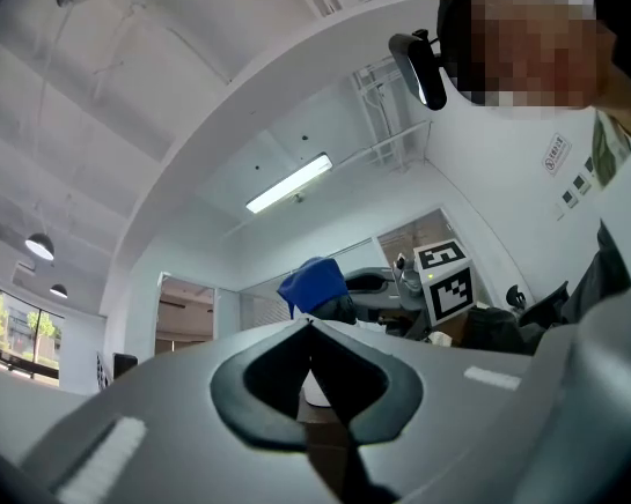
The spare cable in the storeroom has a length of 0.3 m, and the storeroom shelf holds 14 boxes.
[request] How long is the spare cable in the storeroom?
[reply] 0.3 m
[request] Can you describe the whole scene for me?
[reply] This is a wide, curved view of a white-walled indoor room, with dark gripper jaws in the foreground. Beyond them are something blue and cloth-like, a box with black-and-white square markers, and some dark items. A person with a blurred face is partly visible at the upper right.
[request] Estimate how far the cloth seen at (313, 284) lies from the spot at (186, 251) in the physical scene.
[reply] approx. 3.14 meters
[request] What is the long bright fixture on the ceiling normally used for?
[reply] It is used to light up the room.
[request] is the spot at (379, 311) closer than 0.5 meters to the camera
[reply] yes
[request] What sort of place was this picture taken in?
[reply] An indoor room, like an office or lab
